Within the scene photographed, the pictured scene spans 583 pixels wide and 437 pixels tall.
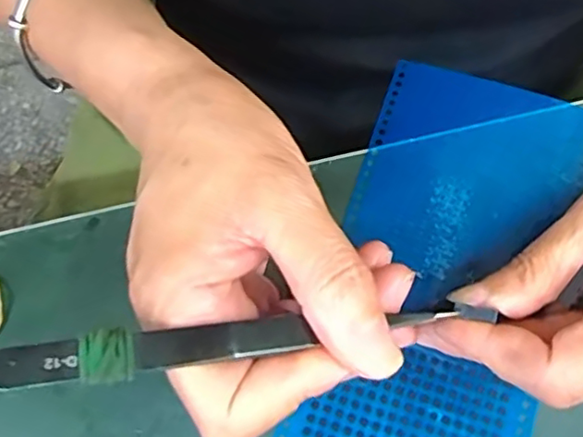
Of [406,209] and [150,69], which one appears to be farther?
[406,209]

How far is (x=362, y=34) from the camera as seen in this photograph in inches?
11.68

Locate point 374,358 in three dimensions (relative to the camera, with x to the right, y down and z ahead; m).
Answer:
(0.023, 0.038, 0.168)

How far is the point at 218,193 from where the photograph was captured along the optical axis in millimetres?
184

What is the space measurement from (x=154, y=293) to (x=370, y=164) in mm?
113

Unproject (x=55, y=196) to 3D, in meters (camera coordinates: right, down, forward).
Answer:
(-0.173, -0.017, 0.483)

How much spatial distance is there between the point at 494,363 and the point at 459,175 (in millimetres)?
89

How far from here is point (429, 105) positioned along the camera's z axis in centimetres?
25.9

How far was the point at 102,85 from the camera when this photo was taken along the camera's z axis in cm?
23.1

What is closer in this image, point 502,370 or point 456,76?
point 502,370

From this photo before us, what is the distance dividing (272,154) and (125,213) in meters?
0.093

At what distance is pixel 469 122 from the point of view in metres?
0.255

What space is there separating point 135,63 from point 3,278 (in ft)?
0.332

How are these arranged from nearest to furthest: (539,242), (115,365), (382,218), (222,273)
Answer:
(115,365) < (222,273) < (539,242) < (382,218)

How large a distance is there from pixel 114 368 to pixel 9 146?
41.95 inches

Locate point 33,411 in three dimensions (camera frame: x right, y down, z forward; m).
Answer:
(-0.093, 0.070, 0.238)

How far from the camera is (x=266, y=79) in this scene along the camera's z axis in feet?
1.118

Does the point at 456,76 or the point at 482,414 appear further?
the point at 456,76

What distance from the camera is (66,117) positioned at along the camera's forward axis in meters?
1.128

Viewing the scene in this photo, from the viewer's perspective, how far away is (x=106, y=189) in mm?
451

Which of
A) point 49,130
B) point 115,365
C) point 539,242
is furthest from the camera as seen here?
point 49,130

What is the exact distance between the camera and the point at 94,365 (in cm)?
15.8
